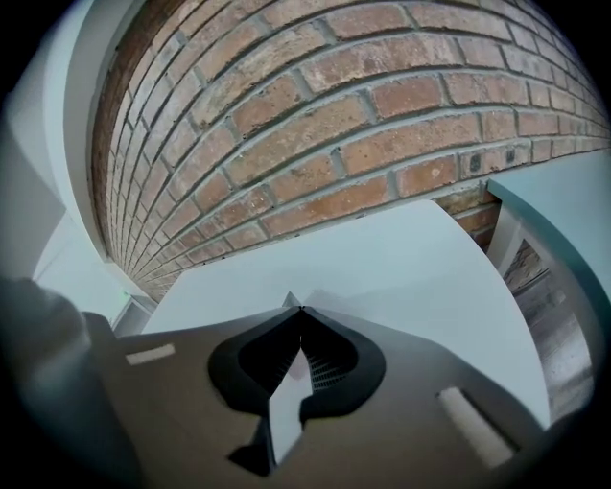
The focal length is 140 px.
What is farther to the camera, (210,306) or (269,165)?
(210,306)

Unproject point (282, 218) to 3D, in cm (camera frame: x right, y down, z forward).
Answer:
(-4.1, -4.7, 25.4)

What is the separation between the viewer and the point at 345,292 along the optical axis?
0.146 m

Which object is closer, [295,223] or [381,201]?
[381,201]

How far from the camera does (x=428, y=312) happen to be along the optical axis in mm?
94

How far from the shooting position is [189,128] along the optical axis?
0.160 m

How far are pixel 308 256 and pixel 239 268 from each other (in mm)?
164

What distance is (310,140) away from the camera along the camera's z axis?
0.165m

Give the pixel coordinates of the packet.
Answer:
(288, 299)

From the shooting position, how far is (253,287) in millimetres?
222

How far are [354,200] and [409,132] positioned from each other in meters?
0.123

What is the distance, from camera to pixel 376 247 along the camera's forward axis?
17.1cm

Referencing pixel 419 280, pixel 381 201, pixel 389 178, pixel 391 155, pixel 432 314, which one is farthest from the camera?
pixel 381 201

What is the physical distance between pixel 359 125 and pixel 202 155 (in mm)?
248

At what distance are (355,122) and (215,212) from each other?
29.3cm

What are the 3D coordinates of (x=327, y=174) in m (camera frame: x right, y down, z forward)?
(0.031, -0.100, 0.191)

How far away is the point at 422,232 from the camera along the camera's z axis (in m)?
0.150

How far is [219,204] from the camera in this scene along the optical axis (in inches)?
10.08
